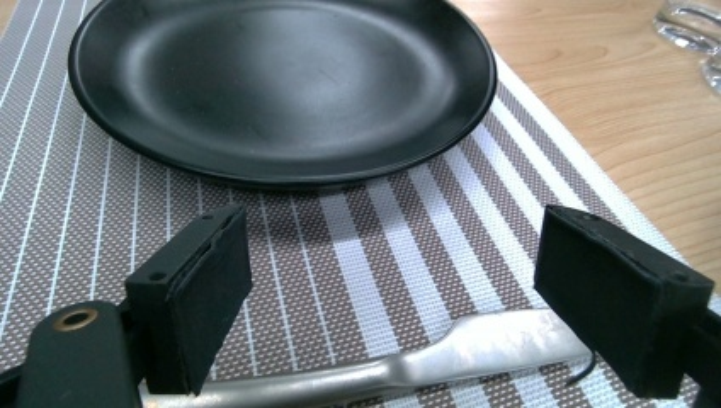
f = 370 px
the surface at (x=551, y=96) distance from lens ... 23.4 cm.
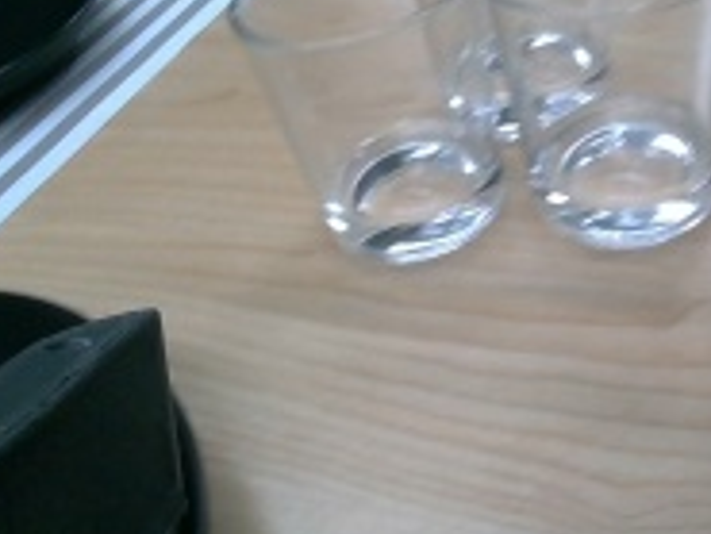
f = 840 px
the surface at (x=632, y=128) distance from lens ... 22.5 cm.
